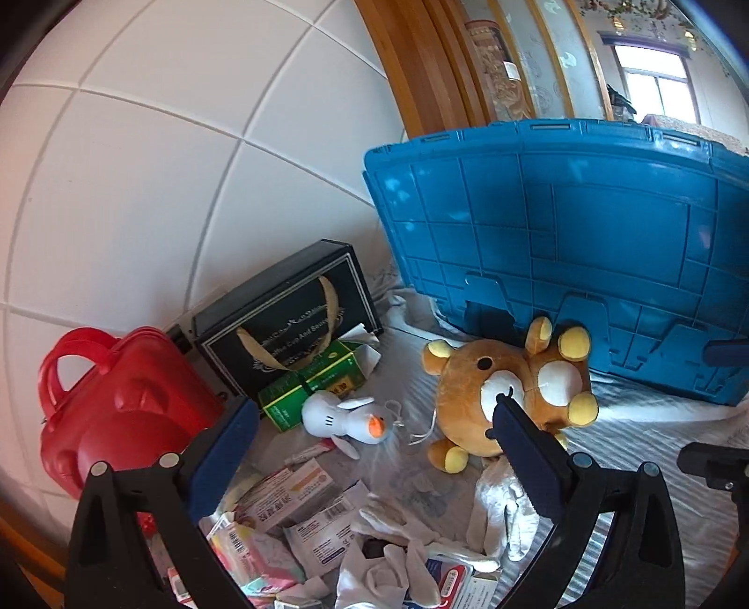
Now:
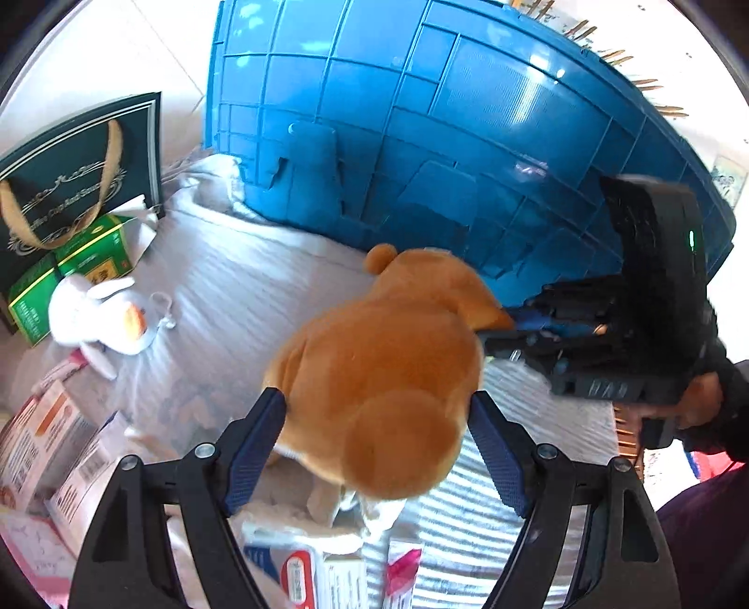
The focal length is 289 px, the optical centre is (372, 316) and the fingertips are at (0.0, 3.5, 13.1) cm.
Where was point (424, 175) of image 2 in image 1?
[567, 305]
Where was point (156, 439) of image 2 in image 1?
[386, 498]
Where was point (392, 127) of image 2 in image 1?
[536, 272]
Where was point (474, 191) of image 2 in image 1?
[604, 312]
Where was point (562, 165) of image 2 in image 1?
[662, 272]
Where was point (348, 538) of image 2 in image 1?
[490, 563]
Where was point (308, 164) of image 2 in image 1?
[488, 304]
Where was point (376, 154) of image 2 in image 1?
[530, 293]
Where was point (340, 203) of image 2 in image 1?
[516, 328]
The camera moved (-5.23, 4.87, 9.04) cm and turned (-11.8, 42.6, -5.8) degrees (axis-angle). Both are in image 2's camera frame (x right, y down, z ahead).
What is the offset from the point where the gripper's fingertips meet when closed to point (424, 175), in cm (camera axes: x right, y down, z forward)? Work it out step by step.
In image 1: (567, 305)
Lens distortion: too large to triangulate
Estimated depth ≈ 19.4 cm
Right of the camera ≈ 3.9 cm
Down from the camera ≈ -10.5 cm
Offset = (right, down, depth) − fingertips = (3.9, -10.5, 19.4) − (0.0, 3.5, 13.1) = (3.9, -14.0, 6.3) cm
Between the fingers? no
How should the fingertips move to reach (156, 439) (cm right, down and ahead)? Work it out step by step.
In image 1: (386, 498)
Lens distortion: too large to triangulate
Estimated depth ≈ 14.0 cm
Right of the camera ≈ -14.6 cm
Down from the camera ≈ 8.3 cm
Offset = (right, down, depth) − fingertips = (-14.6, 8.3, 14.0) − (0.0, 3.5, 13.1) = (-14.6, 4.8, 0.9) cm
Between the fingers? no
